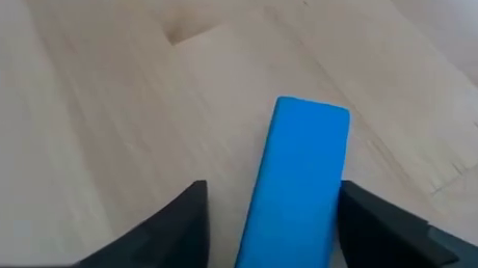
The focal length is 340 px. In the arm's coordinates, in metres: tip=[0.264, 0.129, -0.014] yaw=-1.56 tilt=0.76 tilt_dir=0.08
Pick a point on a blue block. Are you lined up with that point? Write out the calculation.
Blue block: at (297, 198)
Where the gripper would land if it went straight down: (278, 198)
Offset right in the image: about 0.005 m
Offset up in the image: about -0.004 m
Image right, in the arm's axes = (cos(yaw), sin(yaw)) = (cos(-1.56), sin(-1.56)) = (0.011, -1.000)
Image up, in the arm's axes = (-sin(yaw), cos(yaw)) = (1.000, 0.011)
Move = offset right * image right + offset up * image up = 0.005 * (0.011, -1.000) + (-0.004) * (1.000, 0.011) = (-0.004, -0.005) m
Target = tip + move = (0.264, 0.129) + (-0.004, -0.005) = (0.260, 0.124) m
Distance to move = sqrt((-0.004)^2 + (-0.005)^2) = 0.006 m
Lined up (within 0.02 m)? 0.006 < 0.02, so yes
